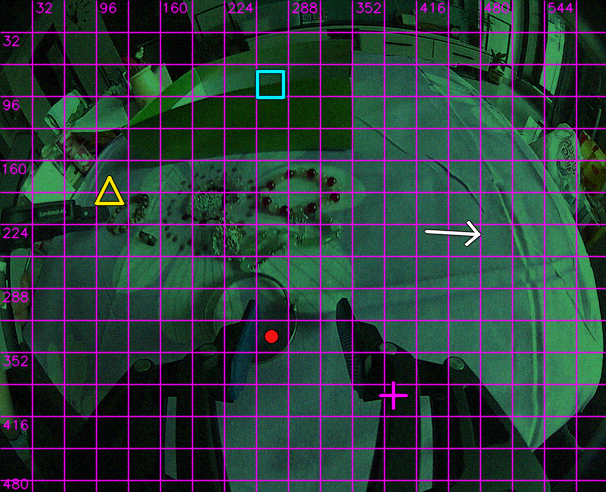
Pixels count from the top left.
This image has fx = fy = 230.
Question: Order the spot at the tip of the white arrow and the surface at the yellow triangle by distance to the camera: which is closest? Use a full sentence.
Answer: In the depth comparison of the spot at the tip of the white arrow and the surface at the yellow triangle, the closer one is the spot at the tip of the white arrow.

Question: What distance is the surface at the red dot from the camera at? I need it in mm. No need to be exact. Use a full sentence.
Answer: From the viewpoint of this photo, the surface at the red dot is 133 mm away.

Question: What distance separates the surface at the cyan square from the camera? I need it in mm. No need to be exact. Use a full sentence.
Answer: From where the picture was taken, the surface at the cyan square is about 153 mm away.

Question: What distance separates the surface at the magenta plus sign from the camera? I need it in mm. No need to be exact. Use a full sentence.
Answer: The surface at the magenta plus sign is at a depth of 53 mm.

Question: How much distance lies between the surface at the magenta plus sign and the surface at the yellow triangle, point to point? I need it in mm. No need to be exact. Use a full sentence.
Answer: The segment joining the surface at the magenta plus sign and the surface at the yellow triangle has a length of 406 mm.

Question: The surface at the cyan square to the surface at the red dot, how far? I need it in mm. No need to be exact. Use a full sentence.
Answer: The real-world distance between the surface at the cyan square and the surface at the red dot is approximately 185 mm.

